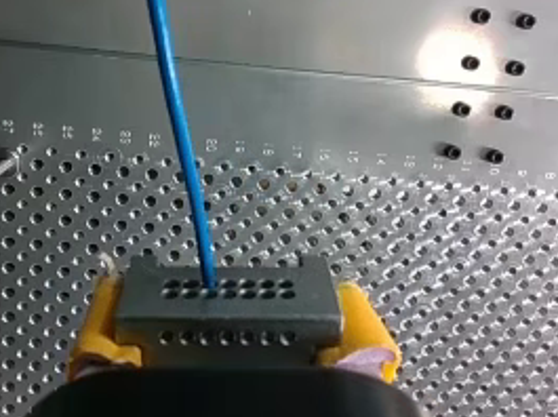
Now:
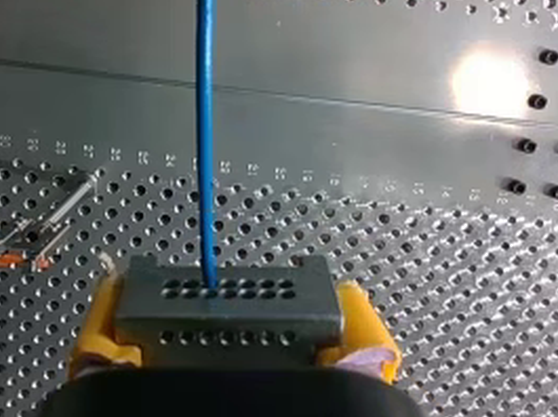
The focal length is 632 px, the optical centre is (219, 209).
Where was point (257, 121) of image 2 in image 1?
[185, 90]
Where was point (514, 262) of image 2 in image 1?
[452, 229]
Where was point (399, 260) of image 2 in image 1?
[336, 230]
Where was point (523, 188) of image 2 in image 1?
[458, 153]
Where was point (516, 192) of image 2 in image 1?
[452, 157]
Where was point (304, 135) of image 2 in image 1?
[234, 104]
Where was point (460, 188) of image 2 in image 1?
[394, 155]
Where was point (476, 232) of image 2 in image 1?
[413, 200]
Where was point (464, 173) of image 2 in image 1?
[399, 139]
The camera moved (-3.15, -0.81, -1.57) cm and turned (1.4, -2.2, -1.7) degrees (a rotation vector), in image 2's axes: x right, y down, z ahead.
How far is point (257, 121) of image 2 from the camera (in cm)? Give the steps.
In image 1: (185, 90)
Lens distortion: small
Without the rotation = (185, 90) rotated by (-1.4, 2.2, 1.7) degrees = (213, 105)
Disparity in x = 213 - 257 = -44 px
Pixels from centre = 213 - 219 = -6 px
Depth = (focal length × move right - pixels from centre × move ahead) / disparity = (632 × (-3.15) - (-6) × (-1.57)) / (-44) = (-1990.8 - 9.42) / (-44) = -2000.22 / (-44) = 45.5 cm
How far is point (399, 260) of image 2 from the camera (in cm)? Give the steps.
In image 1: (336, 230)
Lens distortion: small
Without the rotation = (336, 230) rotated by (-1.4, 2.2, 1.7) degrees = (361, 250)
Disparity in x = 361 - 399 = -38 px
Pixels from centre = 361 - 219 = 142 px
Depth = (focal length × move right - pixels from centre × move ahead) / disparity = (632 × (-3.15) - 142 × (-1.57)) / (-38) = (-1990.8 - (-222.94)) / (-38) = -1767.86 / (-38) = 46.5 cm
